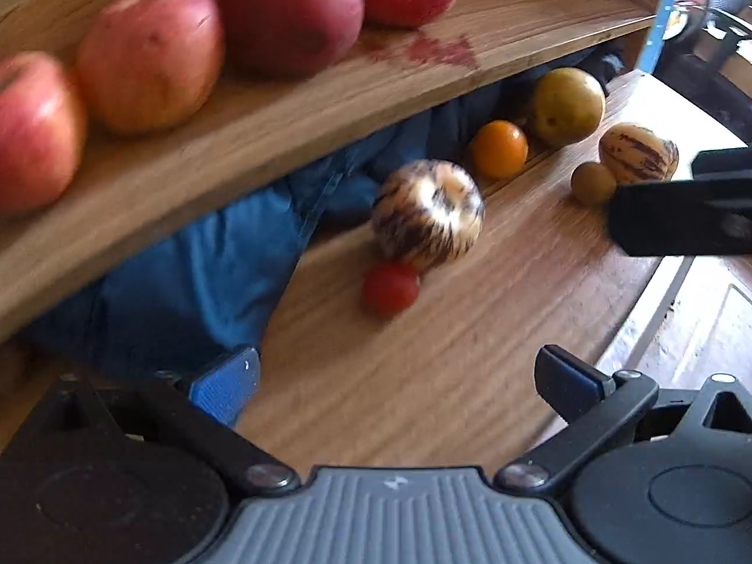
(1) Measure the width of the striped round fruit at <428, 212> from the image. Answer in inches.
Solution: 2 in.
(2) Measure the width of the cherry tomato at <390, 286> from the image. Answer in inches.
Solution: 1 in.
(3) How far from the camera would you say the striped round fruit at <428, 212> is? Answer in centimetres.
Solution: 18 cm.
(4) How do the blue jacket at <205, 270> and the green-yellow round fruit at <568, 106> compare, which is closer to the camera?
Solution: The blue jacket.
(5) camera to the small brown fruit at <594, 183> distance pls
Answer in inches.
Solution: 9 in.
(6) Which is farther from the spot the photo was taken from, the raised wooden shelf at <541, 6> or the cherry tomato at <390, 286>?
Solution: The raised wooden shelf.
